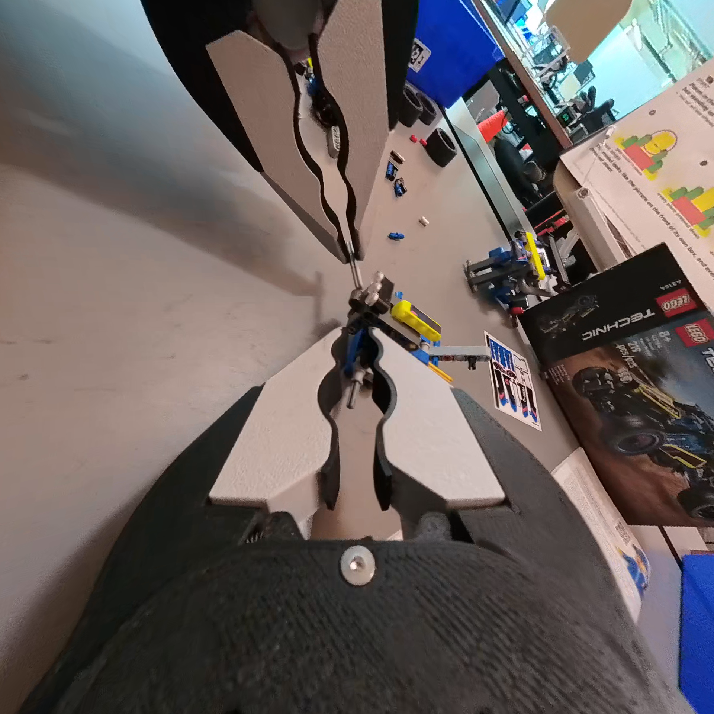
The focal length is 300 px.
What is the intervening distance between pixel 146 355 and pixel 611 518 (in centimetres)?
42.1

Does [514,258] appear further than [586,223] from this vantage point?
No

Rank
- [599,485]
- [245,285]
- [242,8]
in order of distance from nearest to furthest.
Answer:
1. [242,8]
2. [245,285]
3. [599,485]

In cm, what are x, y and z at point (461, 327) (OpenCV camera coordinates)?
(10.0, -2.8, 28.6)

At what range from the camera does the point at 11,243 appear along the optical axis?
11.1cm

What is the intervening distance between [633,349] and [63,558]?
417 millimetres

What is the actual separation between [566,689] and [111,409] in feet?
0.458

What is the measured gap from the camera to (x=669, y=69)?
12.973 feet

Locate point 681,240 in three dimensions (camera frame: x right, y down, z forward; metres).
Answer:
(0.369, -0.133, 0.341)

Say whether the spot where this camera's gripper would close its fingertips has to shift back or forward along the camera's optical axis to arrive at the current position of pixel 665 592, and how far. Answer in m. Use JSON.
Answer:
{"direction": "forward", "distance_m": 0.175}

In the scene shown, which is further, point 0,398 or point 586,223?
point 586,223

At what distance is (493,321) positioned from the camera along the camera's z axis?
1.089 ft

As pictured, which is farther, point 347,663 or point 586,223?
point 586,223

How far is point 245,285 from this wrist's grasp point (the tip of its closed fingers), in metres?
0.066

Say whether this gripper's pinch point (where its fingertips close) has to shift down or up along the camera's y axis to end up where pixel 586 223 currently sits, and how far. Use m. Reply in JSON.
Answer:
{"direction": "up", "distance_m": 0.152}

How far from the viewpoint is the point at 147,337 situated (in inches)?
4.98

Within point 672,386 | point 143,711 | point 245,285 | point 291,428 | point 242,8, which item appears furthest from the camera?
point 672,386

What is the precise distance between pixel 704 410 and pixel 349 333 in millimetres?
338

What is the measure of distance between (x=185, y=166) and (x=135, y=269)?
78 millimetres

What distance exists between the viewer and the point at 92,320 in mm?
117

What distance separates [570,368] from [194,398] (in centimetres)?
36.9

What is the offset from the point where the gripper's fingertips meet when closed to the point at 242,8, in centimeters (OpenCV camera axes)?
(-3.8, -10.2, -5.2)

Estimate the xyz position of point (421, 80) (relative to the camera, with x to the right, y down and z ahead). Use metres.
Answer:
(0.104, -0.447, 0.484)

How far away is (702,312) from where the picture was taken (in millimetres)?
257

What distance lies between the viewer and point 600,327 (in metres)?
0.309

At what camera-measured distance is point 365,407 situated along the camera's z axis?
0.181m

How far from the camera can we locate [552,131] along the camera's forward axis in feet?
4.641
